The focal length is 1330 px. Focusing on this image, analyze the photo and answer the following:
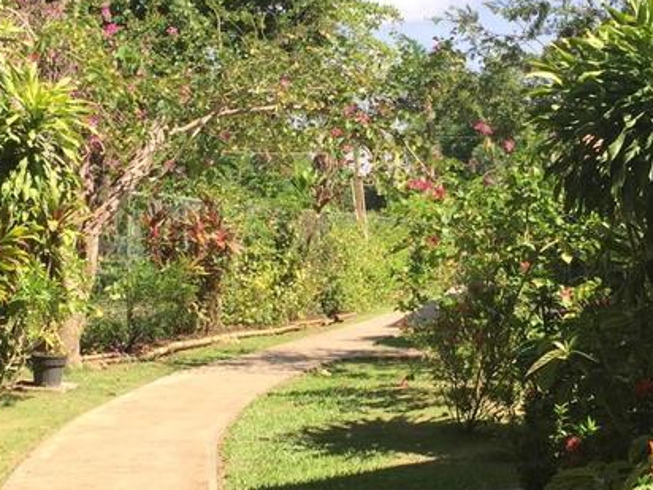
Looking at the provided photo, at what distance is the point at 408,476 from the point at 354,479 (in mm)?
402

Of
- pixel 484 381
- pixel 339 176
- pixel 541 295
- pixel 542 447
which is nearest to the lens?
pixel 542 447

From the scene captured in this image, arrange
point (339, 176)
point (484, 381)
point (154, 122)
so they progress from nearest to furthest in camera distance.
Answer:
point (484, 381) → point (154, 122) → point (339, 176)

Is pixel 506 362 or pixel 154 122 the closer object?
pixel 506 362

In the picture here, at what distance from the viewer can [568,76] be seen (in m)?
7.64

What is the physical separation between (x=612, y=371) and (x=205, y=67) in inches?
504

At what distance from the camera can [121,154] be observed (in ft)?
55.0

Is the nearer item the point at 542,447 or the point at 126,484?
the point at 542,447

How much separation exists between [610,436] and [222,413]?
8122 mm

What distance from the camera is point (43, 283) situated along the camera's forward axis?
40.2 ft

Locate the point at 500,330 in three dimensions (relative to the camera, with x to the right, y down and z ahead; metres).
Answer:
(1.39, 0.69, 10.62)

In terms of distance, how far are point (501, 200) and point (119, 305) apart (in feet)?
33.7

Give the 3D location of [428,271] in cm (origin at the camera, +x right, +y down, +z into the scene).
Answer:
(98, 26, 1274)

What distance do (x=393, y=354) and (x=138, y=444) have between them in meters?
7.54

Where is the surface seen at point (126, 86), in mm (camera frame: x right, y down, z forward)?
(-2355, -1859, 15923)

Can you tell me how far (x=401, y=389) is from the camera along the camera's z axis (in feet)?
48.6

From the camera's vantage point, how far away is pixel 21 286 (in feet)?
37.6

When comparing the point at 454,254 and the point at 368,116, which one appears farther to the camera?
the point at 368,116

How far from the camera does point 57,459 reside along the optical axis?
1064cm

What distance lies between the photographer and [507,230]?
1028 centimetres

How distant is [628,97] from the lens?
7.25m

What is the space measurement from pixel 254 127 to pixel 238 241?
295 centimetres

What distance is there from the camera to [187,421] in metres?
12.6
